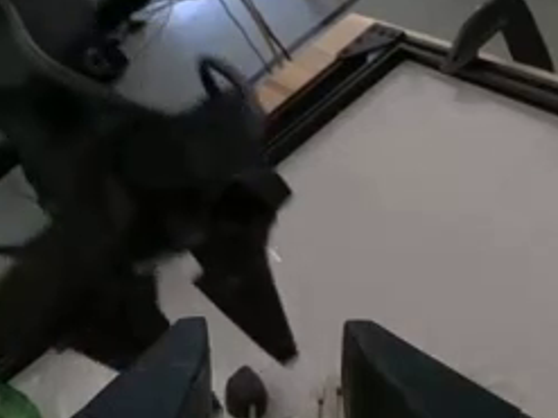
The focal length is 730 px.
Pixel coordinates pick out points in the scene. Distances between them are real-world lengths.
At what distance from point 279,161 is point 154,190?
469 mm

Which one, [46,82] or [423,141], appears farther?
[423,141]

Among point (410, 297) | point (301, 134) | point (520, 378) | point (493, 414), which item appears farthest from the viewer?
point (301, 134)

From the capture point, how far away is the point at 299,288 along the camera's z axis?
638 millimetres

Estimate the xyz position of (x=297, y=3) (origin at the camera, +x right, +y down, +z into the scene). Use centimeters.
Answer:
(7.4, -93.9, 339.4)

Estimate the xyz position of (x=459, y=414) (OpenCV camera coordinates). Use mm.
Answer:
(18, 21, 75)

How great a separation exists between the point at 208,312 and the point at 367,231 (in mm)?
165

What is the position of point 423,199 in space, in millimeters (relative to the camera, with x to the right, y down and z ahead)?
(122, -7, 643)

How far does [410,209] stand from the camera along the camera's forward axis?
2.111ft

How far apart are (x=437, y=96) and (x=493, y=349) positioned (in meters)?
0.319

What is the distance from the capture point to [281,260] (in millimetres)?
680

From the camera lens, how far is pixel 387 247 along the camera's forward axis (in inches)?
24.44

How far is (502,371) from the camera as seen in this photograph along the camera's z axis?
18.97 inches

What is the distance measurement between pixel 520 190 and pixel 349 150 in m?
0.204

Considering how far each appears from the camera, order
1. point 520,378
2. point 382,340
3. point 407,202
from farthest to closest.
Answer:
1. point 407,202
2. point 520,378
3. point 382,340

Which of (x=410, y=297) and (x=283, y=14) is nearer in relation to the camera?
(x=410, y=297)

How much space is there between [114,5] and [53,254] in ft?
3.085

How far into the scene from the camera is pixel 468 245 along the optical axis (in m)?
0.578

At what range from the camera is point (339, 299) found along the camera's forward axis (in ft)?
1.985

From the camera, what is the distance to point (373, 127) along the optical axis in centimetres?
76.2

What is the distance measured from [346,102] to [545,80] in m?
0.223

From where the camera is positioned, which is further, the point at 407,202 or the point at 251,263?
the point at 407,202

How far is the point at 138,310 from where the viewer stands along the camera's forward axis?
32.9cm
